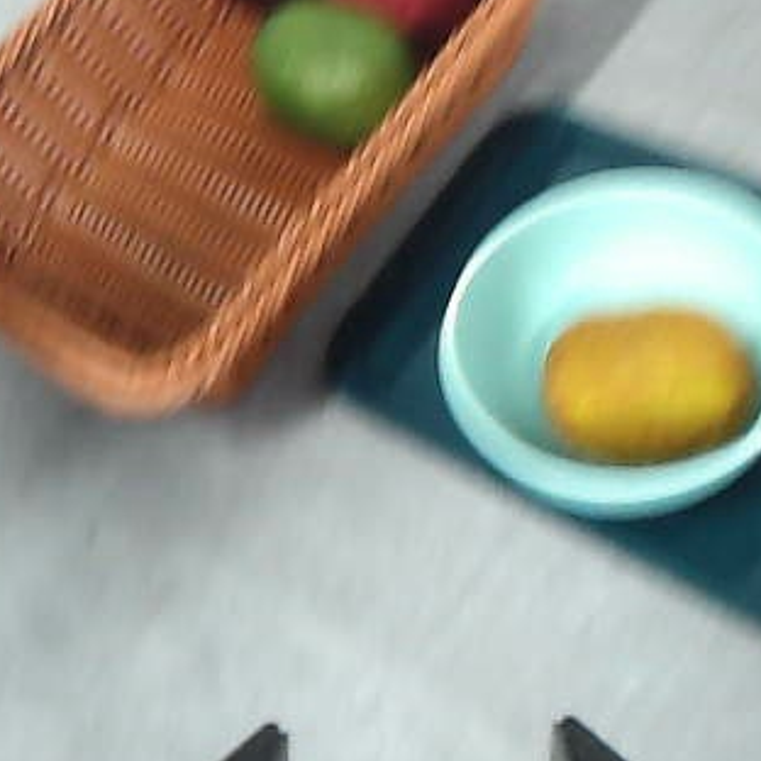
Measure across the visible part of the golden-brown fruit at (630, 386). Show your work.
True size ≈ 7.0 cm
Opposite edges: (542, 386), (757, 386)
Apparent size = 757 - 542 = 215 px
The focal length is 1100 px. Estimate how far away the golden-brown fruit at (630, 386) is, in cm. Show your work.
Distance = focal length * true size / apparent size = 1100 * 7.0 / 215 = 35.8 cm
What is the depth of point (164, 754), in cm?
38.8
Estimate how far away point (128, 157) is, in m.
0.50
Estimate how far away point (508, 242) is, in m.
0.38
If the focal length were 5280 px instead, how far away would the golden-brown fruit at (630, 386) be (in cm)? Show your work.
Distance = focal length * true size / apparent size = 5280 * 7.0 / 215 = 171.9 cm
